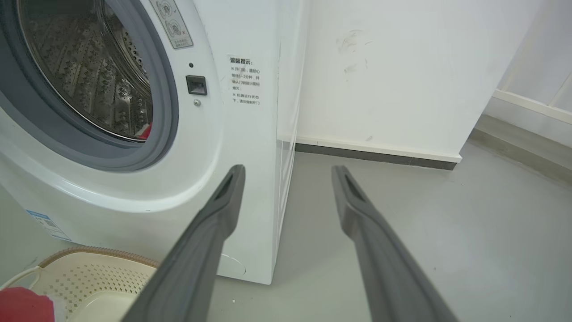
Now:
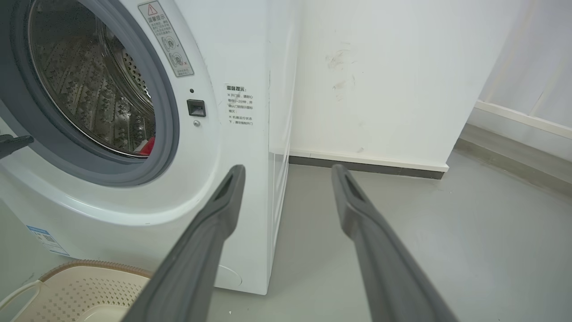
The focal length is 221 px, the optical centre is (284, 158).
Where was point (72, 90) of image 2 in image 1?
[70, 70]
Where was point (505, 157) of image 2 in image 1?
[520, 149]
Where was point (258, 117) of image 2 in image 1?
[265, 95]
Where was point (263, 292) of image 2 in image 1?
[268, 282]
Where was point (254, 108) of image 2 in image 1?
[262, 85]
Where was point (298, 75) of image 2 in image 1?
[307, 58]
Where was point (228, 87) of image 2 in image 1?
[231, 60]
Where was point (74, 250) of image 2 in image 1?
[76, 235]
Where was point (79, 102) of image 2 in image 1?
[77, 83]
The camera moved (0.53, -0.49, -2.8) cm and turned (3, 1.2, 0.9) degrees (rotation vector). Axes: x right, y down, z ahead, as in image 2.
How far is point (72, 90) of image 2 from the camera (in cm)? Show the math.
In image 1: (70, 70)
Lens distortion: too large to triangulate
Estimated depth ~ 53.5 cm
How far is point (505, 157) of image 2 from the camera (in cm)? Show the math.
In image 1: (520, 149)
Lens distortion: too large to triangulate
Estimated depth ~ 103.9 cm
